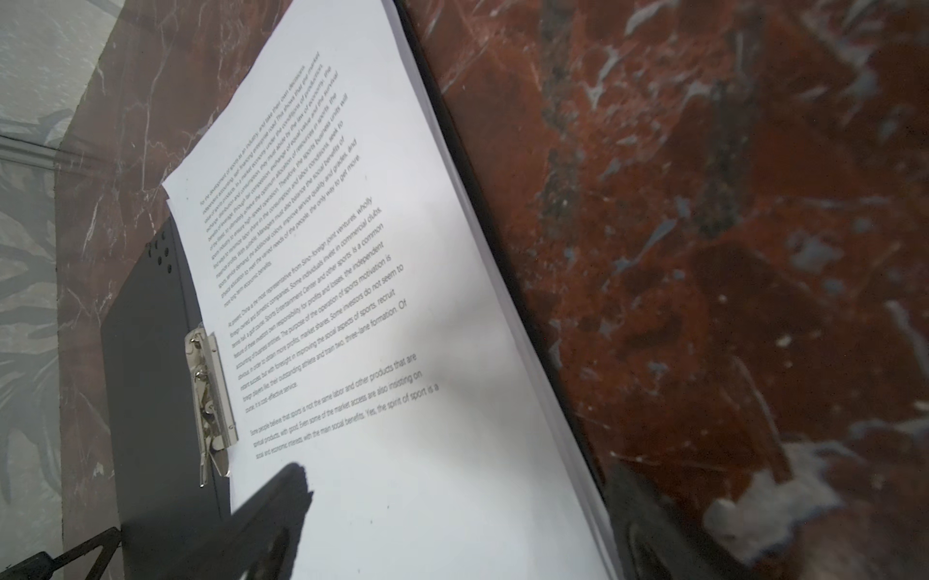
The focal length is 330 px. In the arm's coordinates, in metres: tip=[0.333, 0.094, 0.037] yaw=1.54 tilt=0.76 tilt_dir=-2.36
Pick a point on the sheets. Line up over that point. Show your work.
Sheets: pixel (376, 301)
Spot straight below the gripper: (489, 446)
Error right in the picture ≈ -0.052 m
Error up in the picture ≈ 0.047 m
Picture right, in the arm's axes = (cos(yaw), sin(yaw)) = (cos(1.54), sin(1.54)) = (0.031, 1.000)
Picture up, in the arm's axes = (-sin(yaw), cos(yaw)) = (-1.000, 0.031)
Move = error right × picture right + error up × picture up = -0.052 × (0.031, 1.000) + 0.047 × (-1.000, 0.031) = (-0.049, -0.051) m
Goal = tip + move = (0.333, 0.094) + (-0.049, -0.051) = (0.284, 0.043) m
Length of the move = √((-0.049)² + (-0.051)²) = 0.071 m
Lined up to begin with (within 0.02 m)? 0.071 ≥ 0.02, so no
